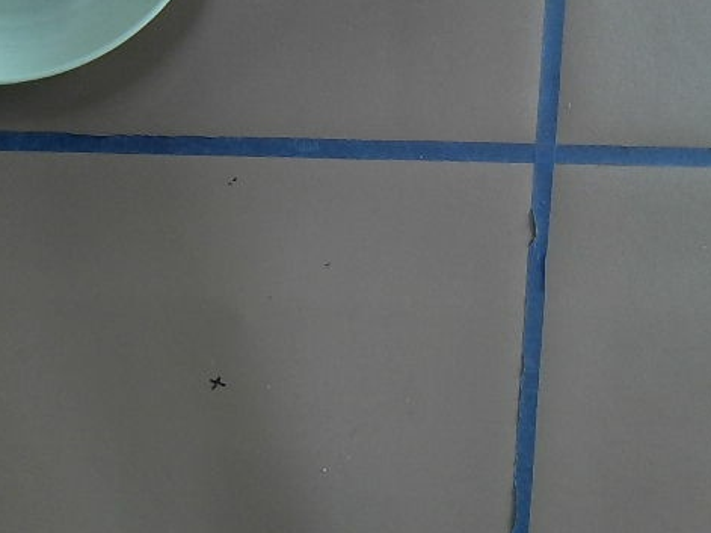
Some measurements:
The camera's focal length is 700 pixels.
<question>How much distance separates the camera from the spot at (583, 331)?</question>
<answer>About 38.3 centimetres.</answer>
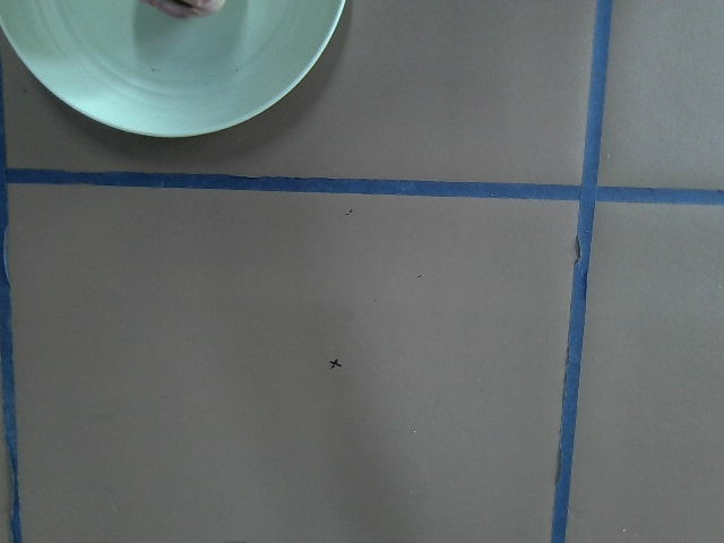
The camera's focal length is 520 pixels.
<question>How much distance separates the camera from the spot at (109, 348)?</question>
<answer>About 37.4 centimetres.</answer>
